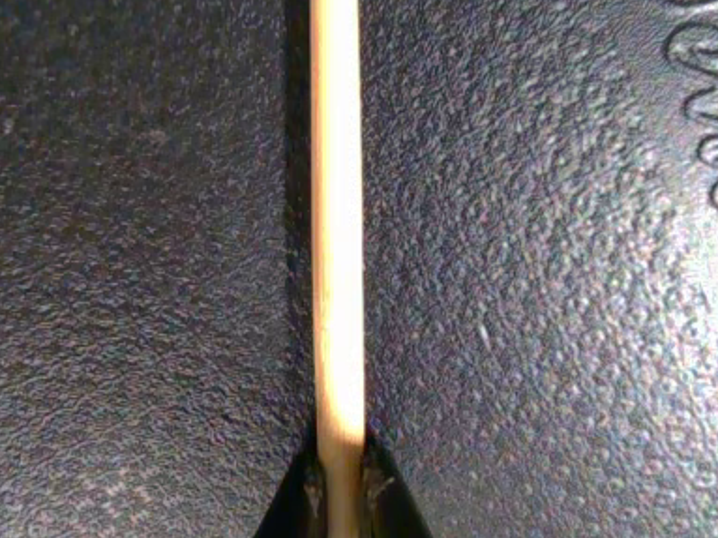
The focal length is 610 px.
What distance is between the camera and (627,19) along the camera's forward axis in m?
0.073

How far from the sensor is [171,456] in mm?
90

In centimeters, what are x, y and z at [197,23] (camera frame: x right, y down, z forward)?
(-2.0, -3.0, 7.3)

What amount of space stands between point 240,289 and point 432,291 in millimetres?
26

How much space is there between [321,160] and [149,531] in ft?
0.213

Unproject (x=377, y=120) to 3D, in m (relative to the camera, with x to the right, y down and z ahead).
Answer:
(0.002, -0.019, 0.077)

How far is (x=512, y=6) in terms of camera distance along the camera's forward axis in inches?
2.87

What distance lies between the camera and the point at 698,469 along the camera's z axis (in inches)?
3.68

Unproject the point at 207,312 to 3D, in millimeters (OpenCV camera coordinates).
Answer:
(-21, 6, 83)

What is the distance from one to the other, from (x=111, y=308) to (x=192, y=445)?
0.024m

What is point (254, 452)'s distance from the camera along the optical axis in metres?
0.090

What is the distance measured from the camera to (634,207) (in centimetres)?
8.0

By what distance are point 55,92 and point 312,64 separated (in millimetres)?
32

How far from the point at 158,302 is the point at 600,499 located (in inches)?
2.88

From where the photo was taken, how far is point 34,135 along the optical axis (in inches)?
3.02

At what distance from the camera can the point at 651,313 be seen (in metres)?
0.086

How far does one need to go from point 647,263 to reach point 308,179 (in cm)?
4.8

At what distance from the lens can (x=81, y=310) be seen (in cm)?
8.3
